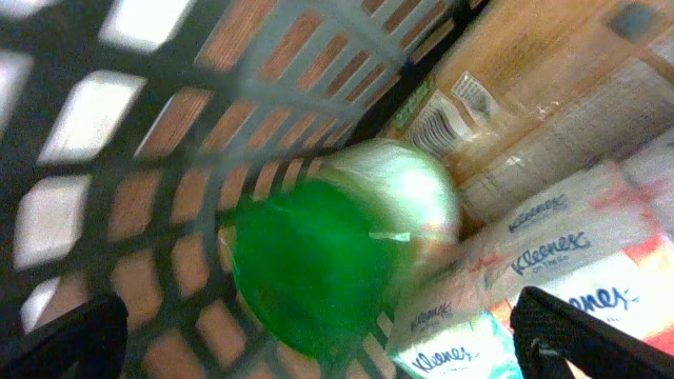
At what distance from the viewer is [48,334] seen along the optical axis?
0.221ft

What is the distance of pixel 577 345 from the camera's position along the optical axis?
0.227 ft

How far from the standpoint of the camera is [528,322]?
0.086 meters
